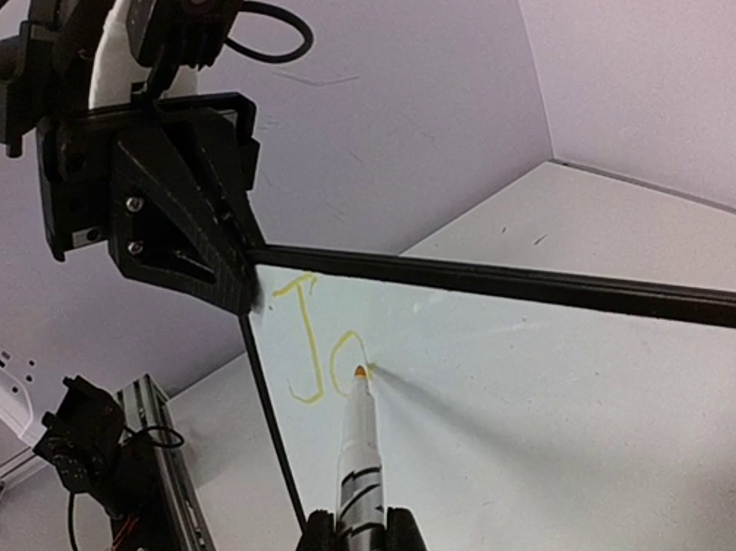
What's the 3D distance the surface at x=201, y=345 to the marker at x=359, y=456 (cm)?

59.1 centimetres.

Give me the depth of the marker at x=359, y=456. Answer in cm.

10.7 centimetres.

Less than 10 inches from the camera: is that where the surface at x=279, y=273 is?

Yes.

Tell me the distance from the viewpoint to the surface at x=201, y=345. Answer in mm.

652 millimetres.

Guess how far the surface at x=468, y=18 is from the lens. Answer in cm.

67.7 centimetres.

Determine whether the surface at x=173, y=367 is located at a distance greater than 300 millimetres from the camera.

Yes.

